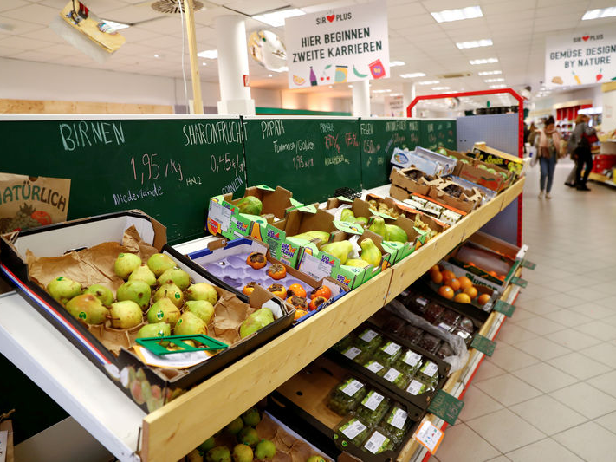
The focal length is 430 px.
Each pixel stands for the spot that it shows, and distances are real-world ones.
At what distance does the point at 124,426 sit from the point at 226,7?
6.76 meters

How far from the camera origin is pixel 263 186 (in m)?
2.12

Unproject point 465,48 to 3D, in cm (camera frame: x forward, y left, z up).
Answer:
(1082, -392, 453)

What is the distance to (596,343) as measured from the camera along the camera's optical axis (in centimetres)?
328

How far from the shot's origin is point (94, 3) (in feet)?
19.8

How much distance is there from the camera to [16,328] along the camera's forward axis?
108cm

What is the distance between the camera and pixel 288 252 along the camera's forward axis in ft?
5.39

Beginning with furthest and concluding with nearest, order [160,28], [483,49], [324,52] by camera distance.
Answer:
[483,49] → [160,28] → [324,52]

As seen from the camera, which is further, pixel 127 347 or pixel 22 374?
pixel 22 374

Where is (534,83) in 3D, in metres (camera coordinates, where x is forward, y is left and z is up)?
(19.61, -10.23, 6.64)

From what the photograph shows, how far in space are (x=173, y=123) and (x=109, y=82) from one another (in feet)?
39.0

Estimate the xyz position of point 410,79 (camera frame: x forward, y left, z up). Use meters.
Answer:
(16.03, -3.77, 5.59)

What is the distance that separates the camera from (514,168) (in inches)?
170

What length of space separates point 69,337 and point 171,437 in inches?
14.6

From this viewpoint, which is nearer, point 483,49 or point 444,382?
point 444,382

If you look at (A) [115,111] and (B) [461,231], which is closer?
(B) [461,231]

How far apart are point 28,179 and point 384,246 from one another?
1.29 meters

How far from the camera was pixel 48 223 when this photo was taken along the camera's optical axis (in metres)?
1.39

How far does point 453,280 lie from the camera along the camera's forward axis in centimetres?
342

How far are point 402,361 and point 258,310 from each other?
1.35 m

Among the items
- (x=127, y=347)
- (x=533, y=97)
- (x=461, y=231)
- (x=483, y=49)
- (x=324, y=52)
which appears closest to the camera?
(x=127, y=347)

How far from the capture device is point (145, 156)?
1.71 metres

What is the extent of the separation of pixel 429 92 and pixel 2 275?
72.8 ft
